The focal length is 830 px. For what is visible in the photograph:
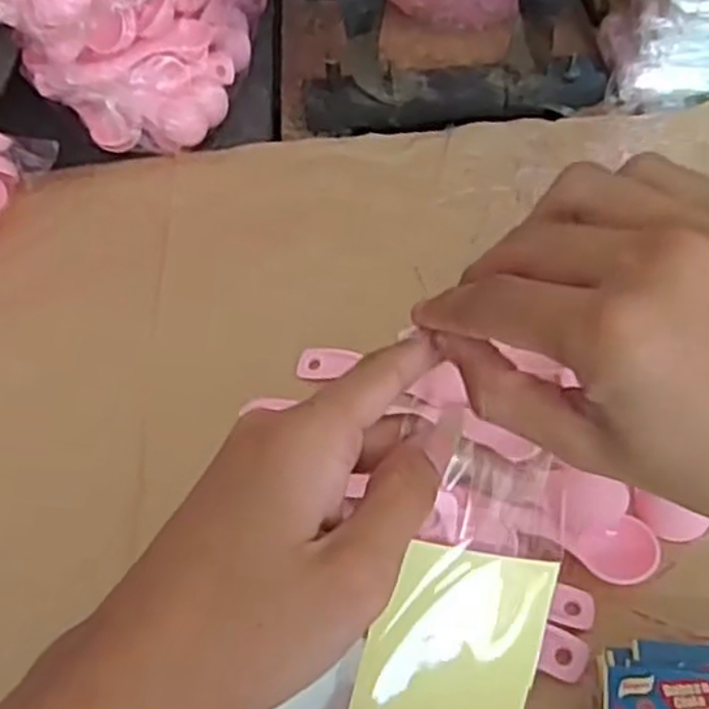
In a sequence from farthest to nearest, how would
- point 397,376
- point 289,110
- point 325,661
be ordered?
point 289,110, point 397,376, point 325,661

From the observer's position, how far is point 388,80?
0.663 meters

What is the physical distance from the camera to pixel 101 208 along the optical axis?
601 mm

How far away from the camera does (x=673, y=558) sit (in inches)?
15.51

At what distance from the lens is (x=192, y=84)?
62.5 cm

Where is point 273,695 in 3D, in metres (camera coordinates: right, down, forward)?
(-0.021, 0.089, 0.210)

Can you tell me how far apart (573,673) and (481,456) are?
0.157 metres

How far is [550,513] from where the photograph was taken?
395mm

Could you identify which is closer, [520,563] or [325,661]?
[325,661]

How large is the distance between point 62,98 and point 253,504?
50.6cm

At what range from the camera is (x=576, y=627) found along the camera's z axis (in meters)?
0.372

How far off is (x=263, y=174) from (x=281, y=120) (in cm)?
7.6

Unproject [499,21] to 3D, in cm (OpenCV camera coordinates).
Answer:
(12.7, -29.0, 73.8)

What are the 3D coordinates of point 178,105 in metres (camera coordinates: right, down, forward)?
(-0.131, -0.184, 0.627)

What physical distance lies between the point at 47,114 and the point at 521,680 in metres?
0.661

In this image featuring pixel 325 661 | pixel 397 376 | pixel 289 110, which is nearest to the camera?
pixel 325 661

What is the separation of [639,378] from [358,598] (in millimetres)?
91

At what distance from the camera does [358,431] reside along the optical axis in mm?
237

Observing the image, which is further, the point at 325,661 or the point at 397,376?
the point at 397,376

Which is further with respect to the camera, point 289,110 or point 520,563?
point 289,110

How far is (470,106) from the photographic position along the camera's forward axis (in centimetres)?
64.6

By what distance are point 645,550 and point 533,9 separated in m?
0.460

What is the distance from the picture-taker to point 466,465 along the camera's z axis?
26.0cm
